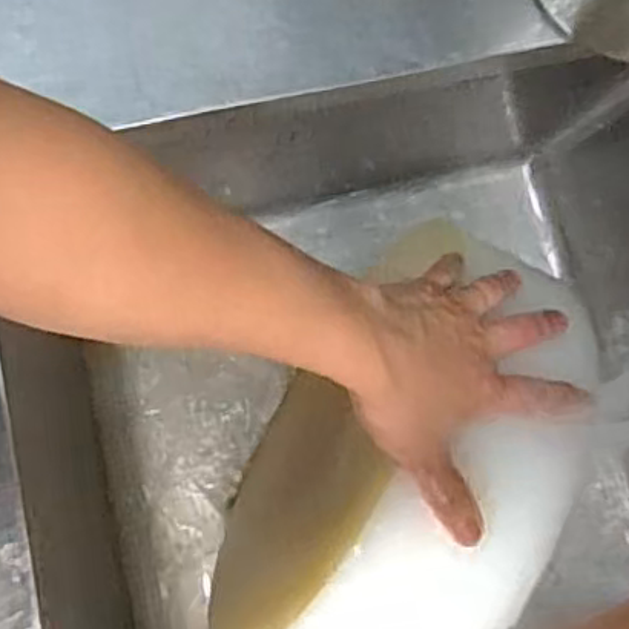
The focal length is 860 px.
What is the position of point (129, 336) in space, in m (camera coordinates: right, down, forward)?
(-0.081, 0.009, 0.372)

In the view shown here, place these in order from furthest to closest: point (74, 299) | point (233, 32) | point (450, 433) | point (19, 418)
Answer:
point (19, 418) → point (233, 32) → point (450, 433) → point (74, 299)

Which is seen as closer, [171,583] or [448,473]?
[448,473]

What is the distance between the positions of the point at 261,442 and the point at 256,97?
41.5 centimetres

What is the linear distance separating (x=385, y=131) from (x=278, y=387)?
302 mm

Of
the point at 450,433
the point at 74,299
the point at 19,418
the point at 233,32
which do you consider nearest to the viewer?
the point at 74,299

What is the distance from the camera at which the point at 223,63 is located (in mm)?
536

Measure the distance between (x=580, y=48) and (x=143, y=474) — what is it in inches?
21.61

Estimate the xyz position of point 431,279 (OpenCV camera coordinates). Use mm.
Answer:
(70, -23, 536)

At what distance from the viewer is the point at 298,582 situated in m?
0.579

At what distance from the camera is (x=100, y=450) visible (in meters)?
0.842

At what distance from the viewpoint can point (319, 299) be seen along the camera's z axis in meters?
0.409

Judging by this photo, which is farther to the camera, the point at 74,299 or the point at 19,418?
the point at 19,418

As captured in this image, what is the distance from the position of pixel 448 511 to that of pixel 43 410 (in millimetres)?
471

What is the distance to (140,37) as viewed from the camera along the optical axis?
0.532 m

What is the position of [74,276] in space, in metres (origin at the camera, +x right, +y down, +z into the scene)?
(-0.091, -0.014, 0.321)

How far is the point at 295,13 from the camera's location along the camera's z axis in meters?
0.551

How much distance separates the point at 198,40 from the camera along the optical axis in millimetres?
539

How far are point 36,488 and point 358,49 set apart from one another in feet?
1.739

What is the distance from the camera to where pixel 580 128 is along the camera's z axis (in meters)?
0.778

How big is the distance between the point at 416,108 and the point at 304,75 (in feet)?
1.294

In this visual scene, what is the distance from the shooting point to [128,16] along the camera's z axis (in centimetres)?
53.5
